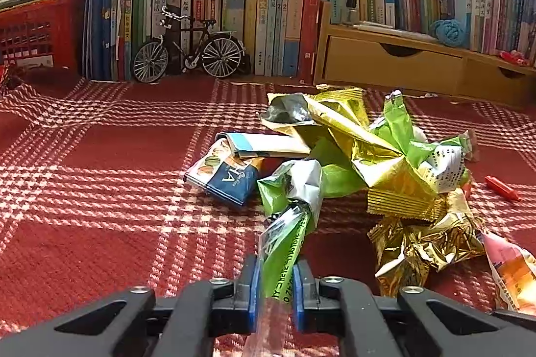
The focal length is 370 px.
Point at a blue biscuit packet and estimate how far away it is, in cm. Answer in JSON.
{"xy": [225, 175], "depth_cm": 26.9}
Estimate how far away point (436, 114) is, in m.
0.479
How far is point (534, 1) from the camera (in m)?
0.518
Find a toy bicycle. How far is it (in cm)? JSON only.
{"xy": [219, 51], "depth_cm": 52.6}
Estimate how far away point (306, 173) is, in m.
0.175
